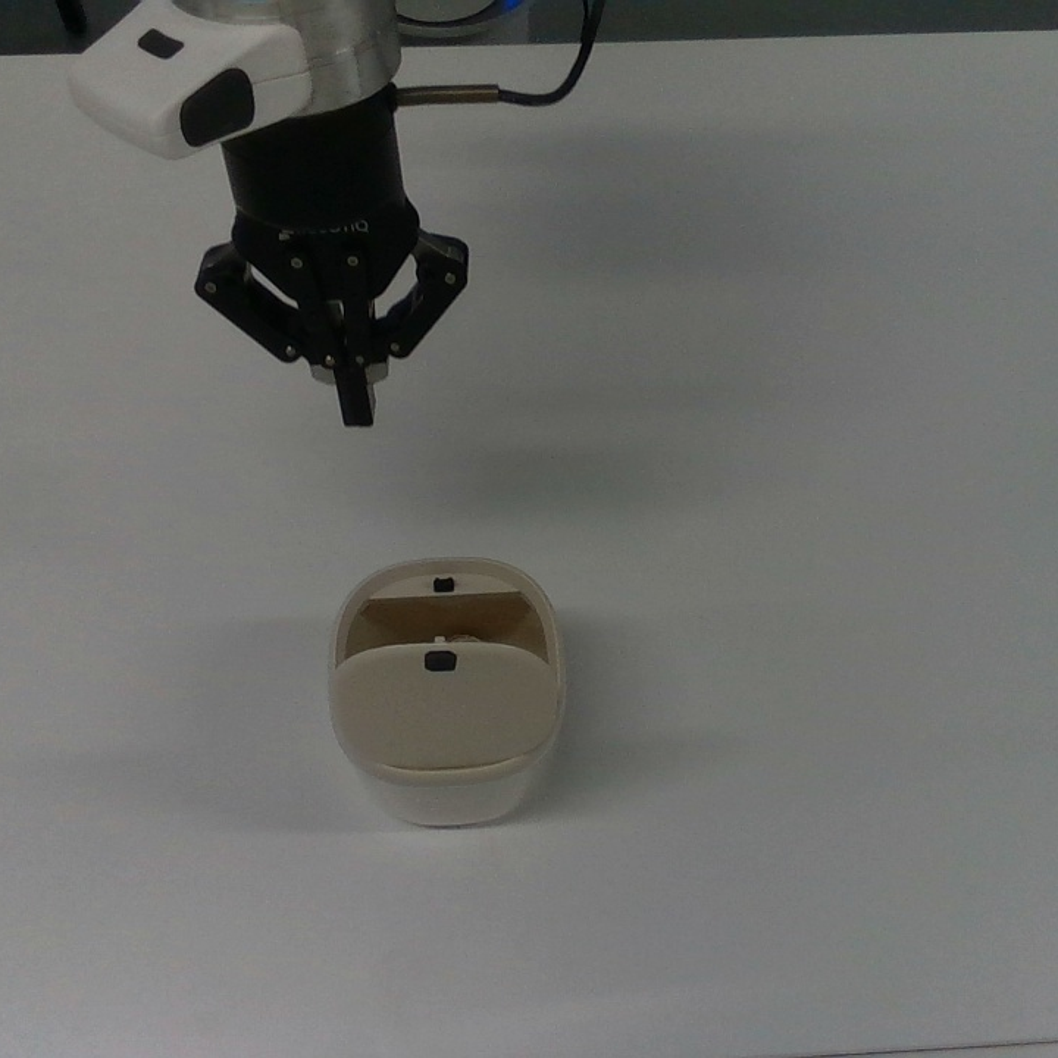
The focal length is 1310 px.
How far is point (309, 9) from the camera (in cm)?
48.9
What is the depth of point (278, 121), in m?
0.545
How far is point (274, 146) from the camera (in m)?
0.533
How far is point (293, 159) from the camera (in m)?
0.537
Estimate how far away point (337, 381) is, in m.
0.650
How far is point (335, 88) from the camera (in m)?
0.514
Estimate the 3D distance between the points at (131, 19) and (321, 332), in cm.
16.6
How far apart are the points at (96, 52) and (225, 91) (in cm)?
5.9
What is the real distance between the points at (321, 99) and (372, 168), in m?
0.046
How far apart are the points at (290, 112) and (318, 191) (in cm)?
3.4
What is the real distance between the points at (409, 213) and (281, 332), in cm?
8.5
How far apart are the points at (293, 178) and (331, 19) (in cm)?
7.1
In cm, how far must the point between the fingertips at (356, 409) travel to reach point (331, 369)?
3.7
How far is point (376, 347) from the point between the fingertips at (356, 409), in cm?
4.8
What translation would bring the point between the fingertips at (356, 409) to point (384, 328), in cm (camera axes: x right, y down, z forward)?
1.9, -3.6, -4.0
